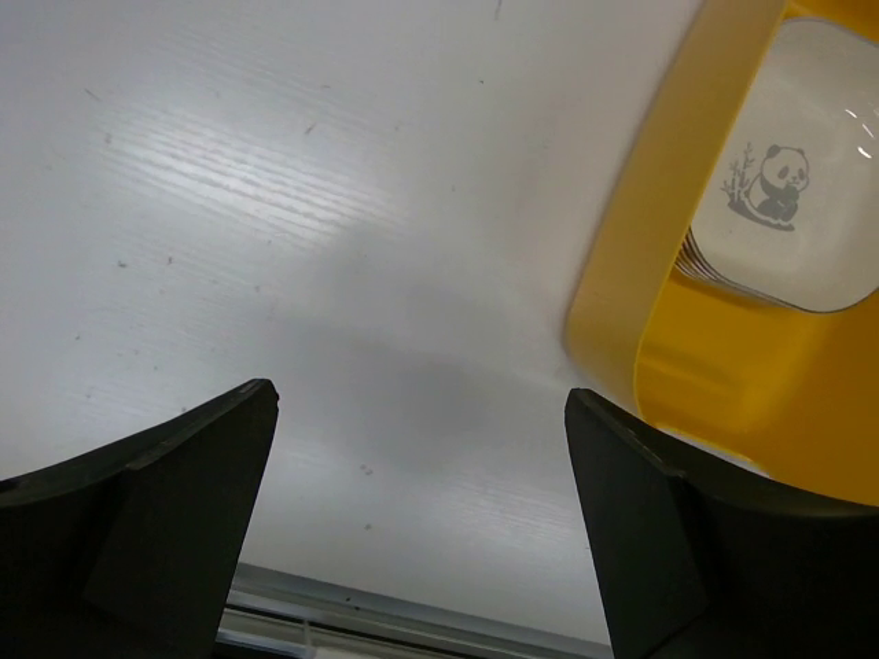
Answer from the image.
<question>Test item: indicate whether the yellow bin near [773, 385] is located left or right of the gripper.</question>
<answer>right</answer>
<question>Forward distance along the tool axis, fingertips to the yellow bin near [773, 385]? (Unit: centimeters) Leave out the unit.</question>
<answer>13.5</answer>
